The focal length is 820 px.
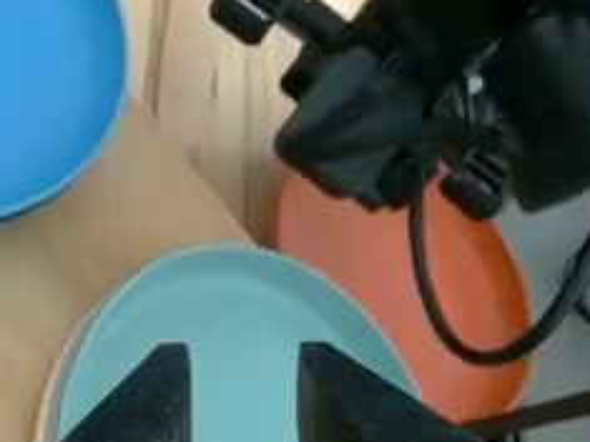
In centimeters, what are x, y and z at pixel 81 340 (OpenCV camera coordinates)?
(-7.8, 4.3, 28.5)

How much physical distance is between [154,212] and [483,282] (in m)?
0.262

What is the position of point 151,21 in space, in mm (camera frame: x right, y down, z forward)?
(-86, -118, 474)

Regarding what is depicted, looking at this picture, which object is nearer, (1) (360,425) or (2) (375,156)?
(1) (360,425)

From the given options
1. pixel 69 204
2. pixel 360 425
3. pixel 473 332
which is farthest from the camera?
pixel 473 332

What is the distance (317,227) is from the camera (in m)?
0.475

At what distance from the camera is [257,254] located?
350mm

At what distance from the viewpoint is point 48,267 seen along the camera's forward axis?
31.5 cm

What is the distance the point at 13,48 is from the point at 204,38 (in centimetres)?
19.5

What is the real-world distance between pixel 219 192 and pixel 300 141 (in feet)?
0.287

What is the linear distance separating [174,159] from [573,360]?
1880 millimetres

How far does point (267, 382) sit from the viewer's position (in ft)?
1.135

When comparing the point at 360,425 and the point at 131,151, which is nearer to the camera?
the point at 360,425

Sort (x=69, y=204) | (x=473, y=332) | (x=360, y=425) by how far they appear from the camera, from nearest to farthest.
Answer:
1. (x=360, y=425)
2. (x=69, y=204)
3. (x=473, y=332)

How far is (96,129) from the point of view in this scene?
1.033 ft

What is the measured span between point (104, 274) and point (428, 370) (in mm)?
233

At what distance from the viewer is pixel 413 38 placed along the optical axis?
363 mm

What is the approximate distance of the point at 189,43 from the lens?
1.601 feet

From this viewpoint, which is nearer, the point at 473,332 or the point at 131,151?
the point at 131,151

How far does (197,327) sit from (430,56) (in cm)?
15.4

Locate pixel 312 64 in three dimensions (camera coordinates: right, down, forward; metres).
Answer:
(0.007, -0.081, 0.426)

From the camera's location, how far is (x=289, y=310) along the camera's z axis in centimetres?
36.2

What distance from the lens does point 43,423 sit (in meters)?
0.271
